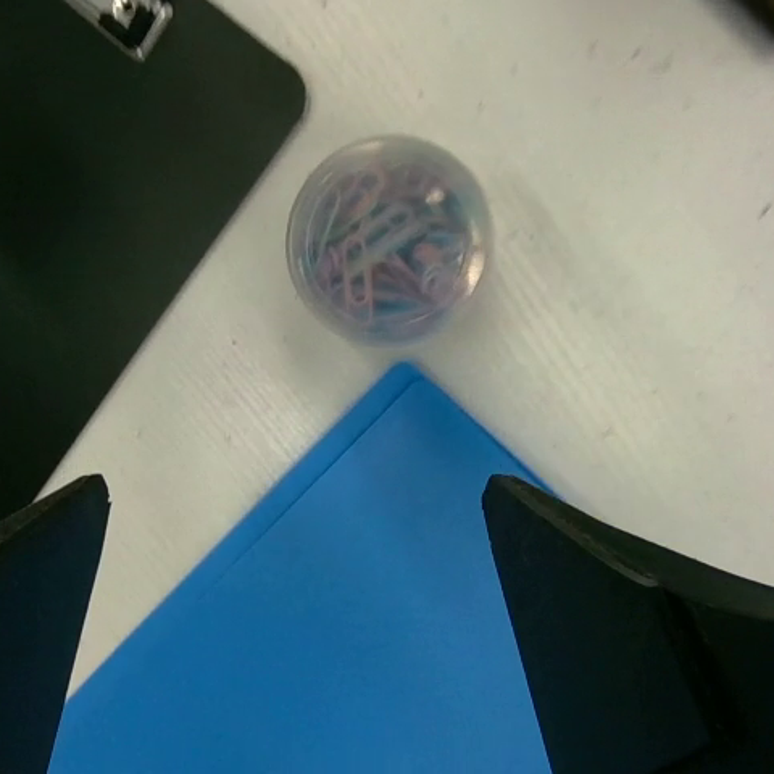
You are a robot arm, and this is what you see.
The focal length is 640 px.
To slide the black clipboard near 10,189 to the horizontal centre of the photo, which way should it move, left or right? right
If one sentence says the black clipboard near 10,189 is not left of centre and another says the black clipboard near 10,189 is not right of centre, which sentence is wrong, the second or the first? the first
